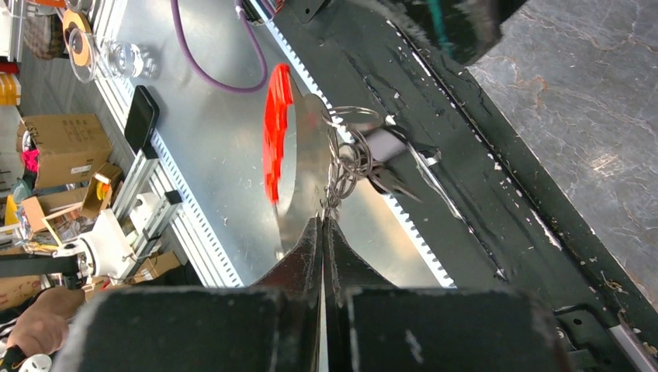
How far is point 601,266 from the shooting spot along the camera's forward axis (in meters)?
0.297

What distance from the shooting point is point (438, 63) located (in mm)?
340

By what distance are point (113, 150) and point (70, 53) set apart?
2096 millimetres

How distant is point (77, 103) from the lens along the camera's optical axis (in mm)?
2813

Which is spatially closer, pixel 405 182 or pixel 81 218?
pixel 405 182

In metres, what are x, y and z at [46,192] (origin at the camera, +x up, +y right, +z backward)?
(-0.047, -2.270, -2.670)

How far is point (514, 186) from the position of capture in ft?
1.052

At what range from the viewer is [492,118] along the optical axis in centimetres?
32.2

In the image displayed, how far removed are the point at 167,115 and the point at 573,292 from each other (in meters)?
0.661

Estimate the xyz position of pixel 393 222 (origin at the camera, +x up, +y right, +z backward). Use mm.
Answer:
(-43, 79, -403)

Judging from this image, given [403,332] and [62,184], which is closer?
[403,332]

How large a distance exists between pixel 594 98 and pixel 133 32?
736 millimetres

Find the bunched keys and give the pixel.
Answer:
(353, 155)

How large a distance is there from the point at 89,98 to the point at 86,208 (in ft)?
2.922

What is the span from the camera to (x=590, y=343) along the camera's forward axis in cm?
30.5

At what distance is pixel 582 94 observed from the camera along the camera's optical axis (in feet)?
0.907

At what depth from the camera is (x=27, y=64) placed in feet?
10.808
